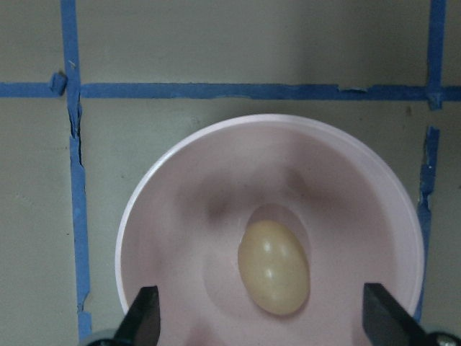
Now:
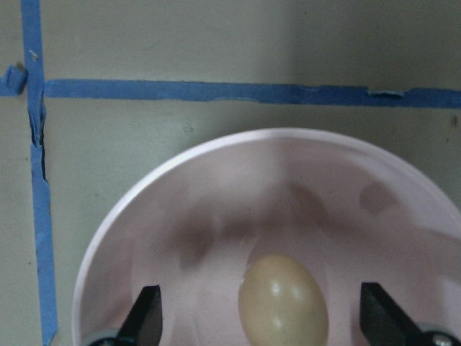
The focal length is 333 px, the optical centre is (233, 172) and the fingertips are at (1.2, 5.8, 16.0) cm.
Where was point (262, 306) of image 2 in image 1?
[257, 258]
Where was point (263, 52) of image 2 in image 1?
[255, 58]
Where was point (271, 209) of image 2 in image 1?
[263, 184]
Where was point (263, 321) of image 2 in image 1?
[257, 270]
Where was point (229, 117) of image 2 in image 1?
[228, 111]
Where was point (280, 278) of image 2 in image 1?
[270, 238]
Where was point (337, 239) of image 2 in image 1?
[316, 208]
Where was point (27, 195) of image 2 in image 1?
[66, 178]
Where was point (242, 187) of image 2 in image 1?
[239, 166]
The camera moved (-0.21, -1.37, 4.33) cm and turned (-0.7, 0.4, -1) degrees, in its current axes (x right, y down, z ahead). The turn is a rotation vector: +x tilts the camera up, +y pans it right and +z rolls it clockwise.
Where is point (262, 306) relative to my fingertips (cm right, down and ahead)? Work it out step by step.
Same point in image 1: (257, 258)
Lens distortion: small
With the camera's turn undone = (257, 258) rotated by (0.7, -0.4, 1) degrees = (253, 254)
Disparity in y = 254 - 306 = -52 px
Pixels from centre = 254 - 172 = 82 px
Depth = (focal length × move down - pixels from centre × move ahead) / disparity = (333 × (-1.37) - 82 × 4.33) / (-52) = (-456.21 - 355.06) / (-52) = -811.27 / (-52) = 15.6 cm
Right of the camera = (x - centre x) × depth / focal length = (262 - 233) × 15.6 / 333 = 1.4 cm
Down from the camera = (y - centre y) × depth / focal length = (306 - 172) × 15.6 / 333 = 6.3 cm
Offset = (right, down, depth) - fingertips = (1.4, 6.3, 15.6) - (1.2, 5.8, 16.0) = (0.2, 0.5, -0.4) cm
Between the fingers? yes
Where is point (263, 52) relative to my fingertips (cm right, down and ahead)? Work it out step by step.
Same point in image 1: (255, 58)
Lens distortion: small
With the camera's turn undone = (255, 58) rotated by (0.7, -0.4, 1) degrees = (255, 54)
Disparity in x = 255 - 263 = -8 px, too small to triangulate
Depth by eye ≈ 17.0 cm
Right of the camera = (x - centre x) × depth / focal length = (263 - 233) × 17.0 / 333 = 1.5 cm
Down from the camera = (y - centre y) × depth / focal length = (52 - 172) × 17.0 / 333 = -6.1 cm
Offset = (right, down, depth) - fingertips = (1.5, -6.1, 17.0) - (1.2, 5.8, 16.0) = (0.3, -11.9, 1.0) cm
Between the fingers? no
